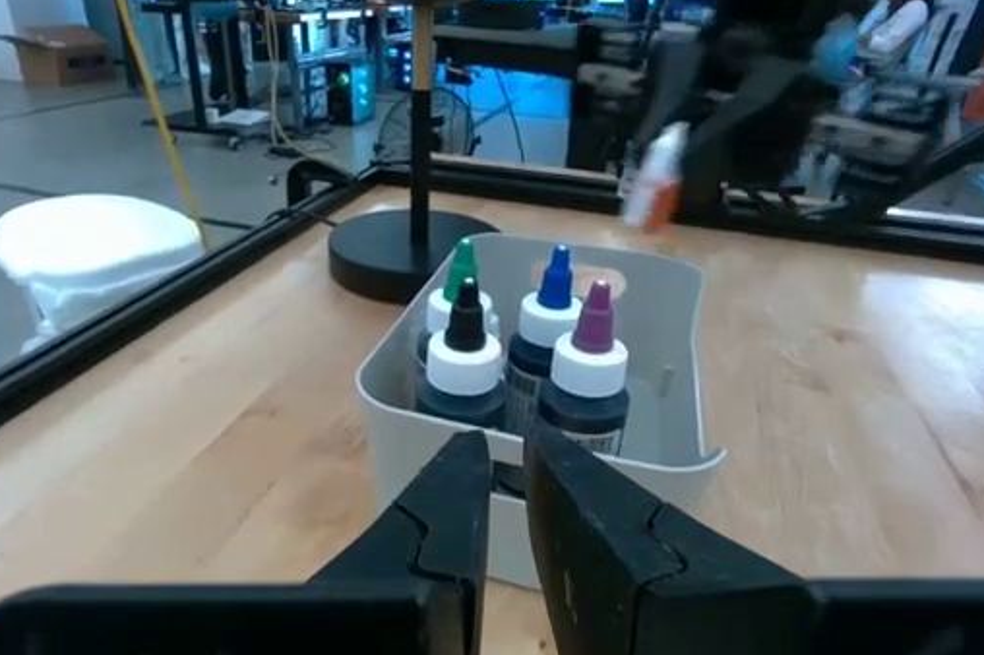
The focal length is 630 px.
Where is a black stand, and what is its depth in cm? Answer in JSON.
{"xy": [392, 247], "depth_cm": 51.1}
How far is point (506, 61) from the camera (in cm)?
116.5
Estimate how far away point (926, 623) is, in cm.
3.5
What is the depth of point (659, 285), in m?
0.360
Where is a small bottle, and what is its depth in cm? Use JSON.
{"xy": [585, 404], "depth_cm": 23.3}
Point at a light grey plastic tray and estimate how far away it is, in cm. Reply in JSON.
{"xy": [667, 367], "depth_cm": 36.2}
